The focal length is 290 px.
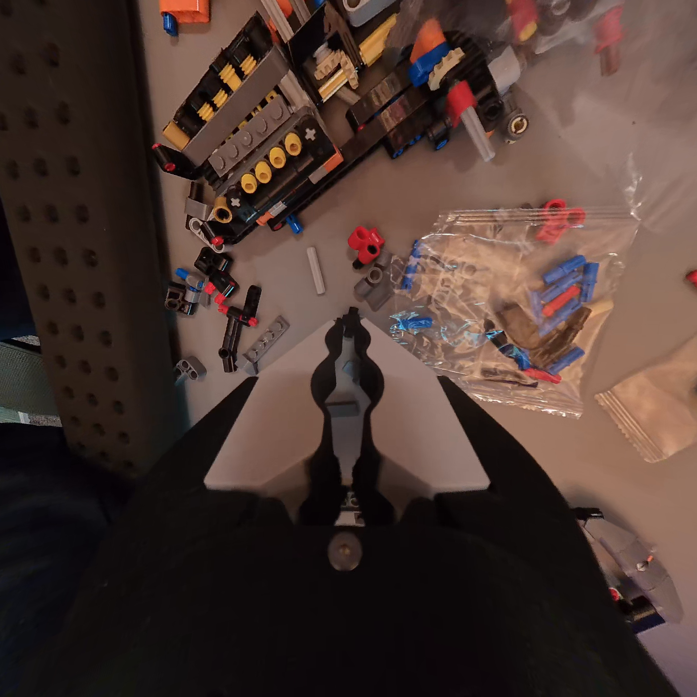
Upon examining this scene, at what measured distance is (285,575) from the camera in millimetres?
46

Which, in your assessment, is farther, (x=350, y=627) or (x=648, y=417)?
(x=648, y=417)

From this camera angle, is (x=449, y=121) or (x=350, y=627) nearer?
(x=350, y=627)

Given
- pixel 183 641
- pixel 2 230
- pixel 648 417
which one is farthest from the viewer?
pixel 2 230

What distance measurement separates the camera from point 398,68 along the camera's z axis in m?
0.112

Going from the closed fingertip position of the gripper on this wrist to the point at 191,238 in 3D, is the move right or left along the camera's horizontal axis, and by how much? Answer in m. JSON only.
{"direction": "left", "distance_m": 0.089}

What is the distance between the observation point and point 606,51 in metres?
0.095

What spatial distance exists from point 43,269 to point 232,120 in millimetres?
145

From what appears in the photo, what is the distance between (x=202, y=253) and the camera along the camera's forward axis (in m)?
0.157

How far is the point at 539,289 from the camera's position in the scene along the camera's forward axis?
129mm

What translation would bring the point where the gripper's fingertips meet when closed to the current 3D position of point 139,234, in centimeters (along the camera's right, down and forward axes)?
(-11.0, -4.5, 0.1)

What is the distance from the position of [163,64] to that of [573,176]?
0.196 meters

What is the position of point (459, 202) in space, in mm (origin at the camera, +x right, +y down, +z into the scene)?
(49, -65, 130)

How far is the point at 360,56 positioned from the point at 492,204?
0.079 metres

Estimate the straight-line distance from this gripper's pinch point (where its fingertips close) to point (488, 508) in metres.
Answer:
0.108

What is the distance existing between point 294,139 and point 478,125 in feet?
0.214

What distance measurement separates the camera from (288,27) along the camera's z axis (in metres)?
0.109

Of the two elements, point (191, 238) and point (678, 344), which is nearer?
point (678, 344)

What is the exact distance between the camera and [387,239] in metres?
0.141

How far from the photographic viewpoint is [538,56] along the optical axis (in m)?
0.109

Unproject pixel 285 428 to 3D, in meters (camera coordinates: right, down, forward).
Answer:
(-0.016, 0.021, 0.076)

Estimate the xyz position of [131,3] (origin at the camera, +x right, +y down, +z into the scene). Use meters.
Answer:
(-0.103, -0.165, 0.139)

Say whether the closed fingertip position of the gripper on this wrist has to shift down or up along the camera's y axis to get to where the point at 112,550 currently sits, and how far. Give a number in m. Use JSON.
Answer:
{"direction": "down", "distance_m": 0.051}

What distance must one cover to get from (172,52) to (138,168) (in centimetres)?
5.7

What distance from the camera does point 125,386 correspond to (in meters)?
0.173

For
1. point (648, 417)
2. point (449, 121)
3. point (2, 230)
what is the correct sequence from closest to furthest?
1. point (449, 121)
2. point (648, 417)
3. point (2, 230)

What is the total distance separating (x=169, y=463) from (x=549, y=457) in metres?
0.168
